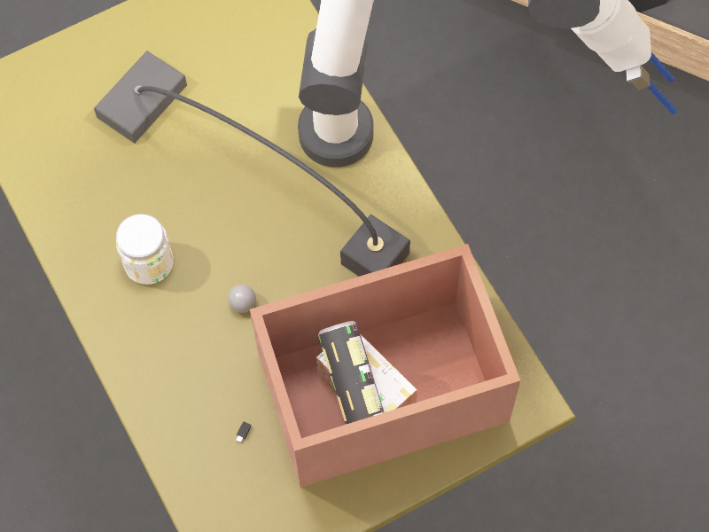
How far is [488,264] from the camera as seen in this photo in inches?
120.82

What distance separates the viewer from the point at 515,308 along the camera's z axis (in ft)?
9.946

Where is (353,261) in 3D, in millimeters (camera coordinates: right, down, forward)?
(-2, -7, 2185)

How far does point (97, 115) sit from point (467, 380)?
67.9cm

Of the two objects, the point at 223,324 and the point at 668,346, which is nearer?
the point at 223,324

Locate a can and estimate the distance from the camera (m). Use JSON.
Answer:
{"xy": [350, 371], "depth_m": 2.016}

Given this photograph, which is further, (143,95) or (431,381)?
(143,95)

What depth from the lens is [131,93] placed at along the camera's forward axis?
230.9cm

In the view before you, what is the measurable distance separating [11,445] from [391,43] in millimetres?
1132

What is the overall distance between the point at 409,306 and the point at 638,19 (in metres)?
0.499

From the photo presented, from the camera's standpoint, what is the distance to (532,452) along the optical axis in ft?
9.566

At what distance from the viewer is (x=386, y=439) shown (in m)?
2.027

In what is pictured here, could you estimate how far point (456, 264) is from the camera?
6.803 feet

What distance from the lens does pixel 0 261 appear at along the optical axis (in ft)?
10.116

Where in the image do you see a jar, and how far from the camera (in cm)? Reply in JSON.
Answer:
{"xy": [144, 249], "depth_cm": 213.8}

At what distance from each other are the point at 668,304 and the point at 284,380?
3.693 feet

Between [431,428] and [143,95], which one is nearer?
[431,428]

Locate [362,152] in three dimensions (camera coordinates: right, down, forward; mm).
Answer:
(12, -167, 2281)

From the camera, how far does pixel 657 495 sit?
2881 millimetres
